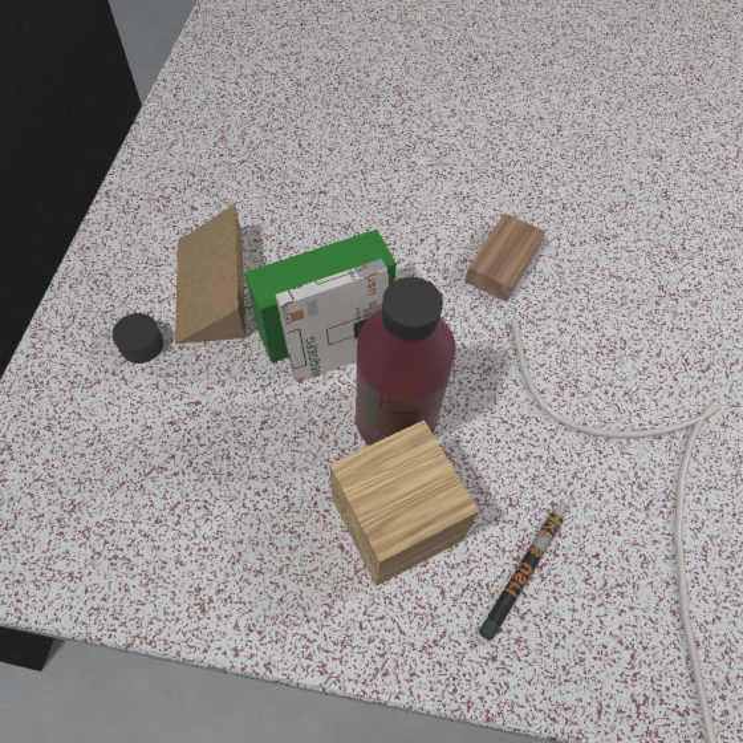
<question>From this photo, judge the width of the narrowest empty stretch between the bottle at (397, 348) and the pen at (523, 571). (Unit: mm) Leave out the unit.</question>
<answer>88</answer>
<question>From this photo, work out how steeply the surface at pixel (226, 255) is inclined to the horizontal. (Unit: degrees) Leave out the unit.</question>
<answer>37</answer>
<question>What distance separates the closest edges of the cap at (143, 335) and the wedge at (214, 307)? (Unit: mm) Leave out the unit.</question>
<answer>8</answer>
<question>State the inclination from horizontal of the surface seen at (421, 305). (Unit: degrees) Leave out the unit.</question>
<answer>0</answer>
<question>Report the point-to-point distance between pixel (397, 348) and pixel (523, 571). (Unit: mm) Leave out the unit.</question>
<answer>159</answer>
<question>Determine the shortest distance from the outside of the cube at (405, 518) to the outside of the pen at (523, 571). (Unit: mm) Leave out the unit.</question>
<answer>35</answer>
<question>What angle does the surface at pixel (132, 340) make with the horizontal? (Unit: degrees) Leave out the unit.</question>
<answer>0</answer>
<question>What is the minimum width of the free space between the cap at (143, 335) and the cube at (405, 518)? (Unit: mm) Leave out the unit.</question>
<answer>161</answer>
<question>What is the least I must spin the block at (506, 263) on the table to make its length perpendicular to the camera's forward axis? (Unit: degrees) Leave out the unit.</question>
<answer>59</answer>
